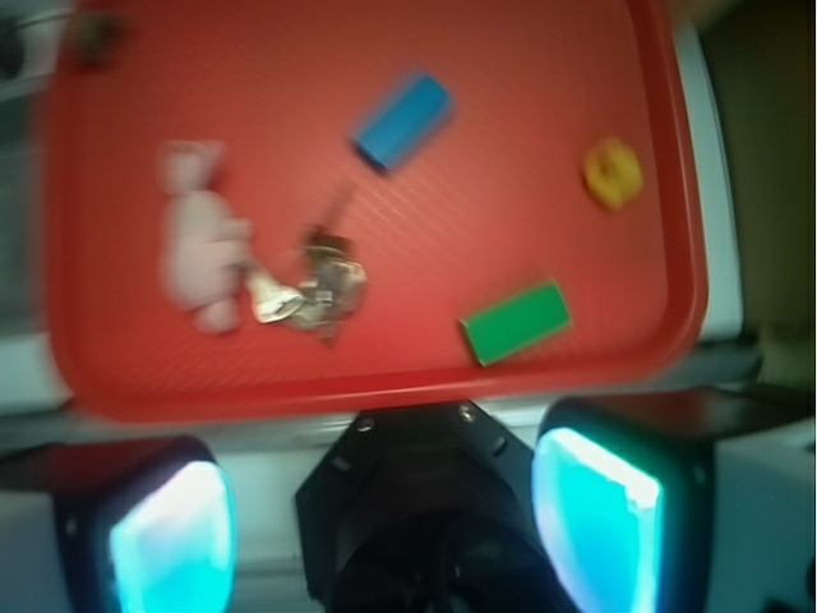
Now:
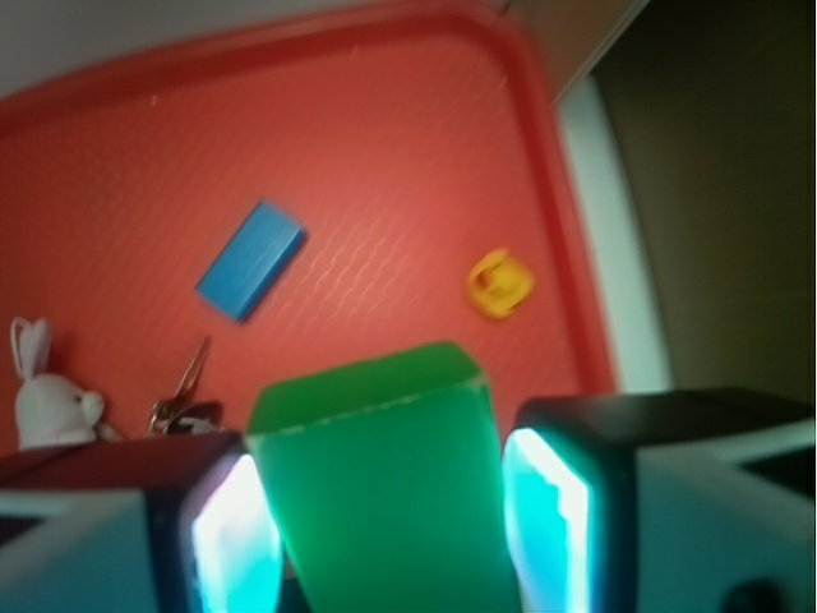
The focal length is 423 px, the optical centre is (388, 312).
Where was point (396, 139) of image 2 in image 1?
[536, 37]
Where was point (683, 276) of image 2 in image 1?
[763, 185]
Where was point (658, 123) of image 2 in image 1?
[753, 55]
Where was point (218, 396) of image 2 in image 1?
[362, 237]
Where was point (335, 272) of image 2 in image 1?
[473, 142]
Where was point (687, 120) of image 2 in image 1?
[777, 54]
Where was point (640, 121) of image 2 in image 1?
[737, 54]
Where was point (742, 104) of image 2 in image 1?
out of view
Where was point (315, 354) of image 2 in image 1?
[449, 210]
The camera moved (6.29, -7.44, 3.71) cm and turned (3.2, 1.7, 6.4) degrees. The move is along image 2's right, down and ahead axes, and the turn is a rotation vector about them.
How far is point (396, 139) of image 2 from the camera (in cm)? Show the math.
Same point in image 1: (536, 37)
Lens distortion: too large to triangulate
Depth: about 23.4 cm
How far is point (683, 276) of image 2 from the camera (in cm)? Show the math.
Same point in image 1: (763, 185)
Lens distortion: too large to triangulate
Depth: about 22.5 cm
